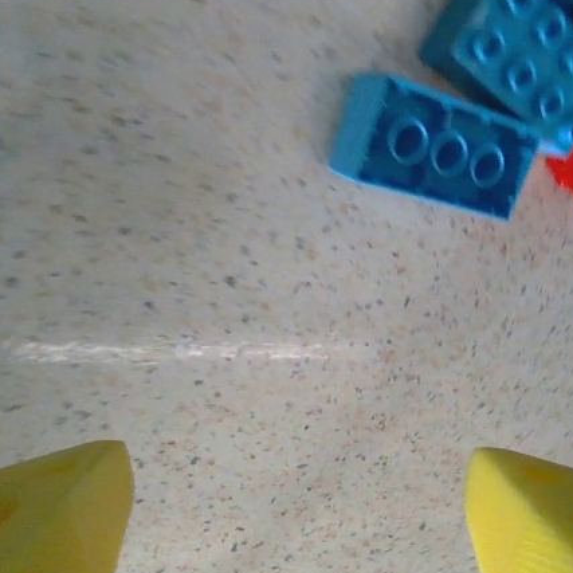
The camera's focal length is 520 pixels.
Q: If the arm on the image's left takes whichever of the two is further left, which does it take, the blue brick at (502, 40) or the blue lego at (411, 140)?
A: the blue lego
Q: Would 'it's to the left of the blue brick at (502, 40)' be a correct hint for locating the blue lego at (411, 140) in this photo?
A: yes
